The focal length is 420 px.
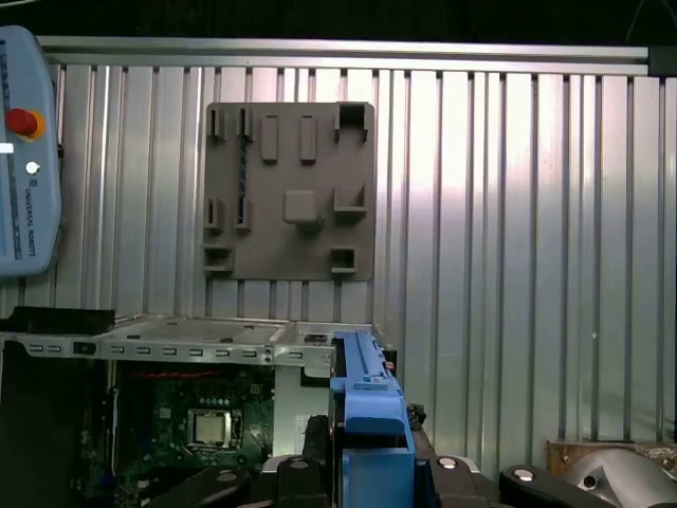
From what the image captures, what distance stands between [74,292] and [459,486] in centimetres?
54.6

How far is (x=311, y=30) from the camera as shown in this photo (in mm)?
1324

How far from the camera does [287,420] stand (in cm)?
35.3

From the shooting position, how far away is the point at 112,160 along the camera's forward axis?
0.517 m

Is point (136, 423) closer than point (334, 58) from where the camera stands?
Yes

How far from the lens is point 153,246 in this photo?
0.514 m

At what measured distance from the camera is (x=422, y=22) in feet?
4.345

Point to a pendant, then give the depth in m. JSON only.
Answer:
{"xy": [21, 159], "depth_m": 0.480}

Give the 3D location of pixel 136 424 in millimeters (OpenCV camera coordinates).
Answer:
(-224, 184, 461)

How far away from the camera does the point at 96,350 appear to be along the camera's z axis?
342 millimetres

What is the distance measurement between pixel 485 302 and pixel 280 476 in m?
0.447

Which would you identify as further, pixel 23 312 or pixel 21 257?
pixel 21 257

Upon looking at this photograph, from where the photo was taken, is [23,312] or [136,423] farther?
[136,423]

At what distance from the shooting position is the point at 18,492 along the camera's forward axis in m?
0.383

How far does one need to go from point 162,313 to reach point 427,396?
339 millimetres

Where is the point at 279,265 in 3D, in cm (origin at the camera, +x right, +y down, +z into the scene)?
(-7.1, 0.8, 50.7)

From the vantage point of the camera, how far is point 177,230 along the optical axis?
20.21 inches

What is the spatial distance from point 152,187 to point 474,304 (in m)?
0.420
